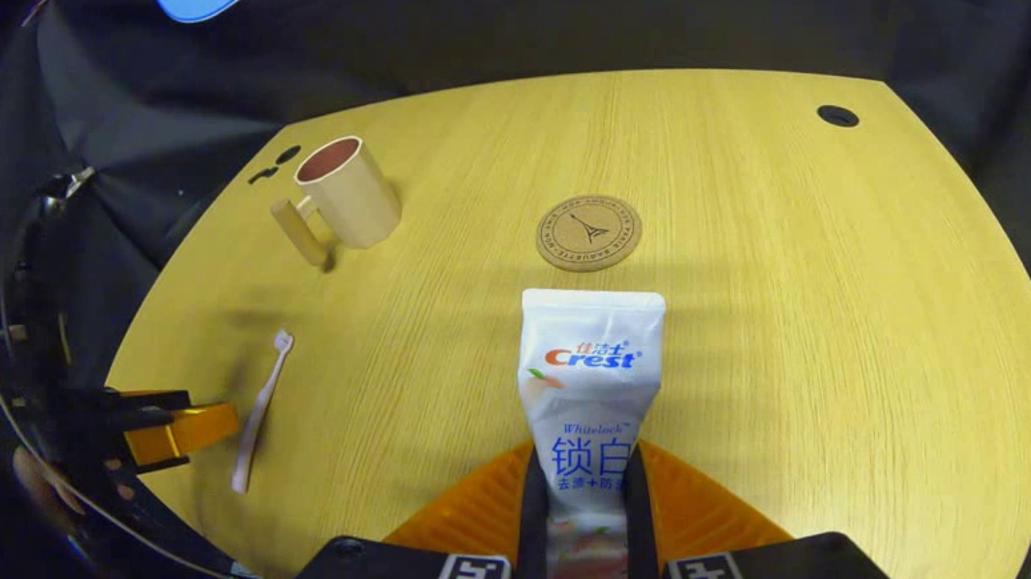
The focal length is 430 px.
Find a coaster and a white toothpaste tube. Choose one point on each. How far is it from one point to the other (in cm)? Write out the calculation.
Coaster: at (588, 232), depth: about 37.3 cm
White toothpaste tube: at (600, 421), depth: about 11.6 cm
Gap in the image plane: about 8.2 cm
Depth gap = 37.3 - 11.6 = 25.7 cm
Distance = sqrt(gap in the image plane^2 + depth gap^2) = sqrt(8.2^2 + 25.7^2) = 27.0 cm
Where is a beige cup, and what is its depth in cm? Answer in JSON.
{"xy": [340, 179], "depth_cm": 34.7}
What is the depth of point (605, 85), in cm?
57.5
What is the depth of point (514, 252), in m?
0.37
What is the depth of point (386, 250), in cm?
40.0
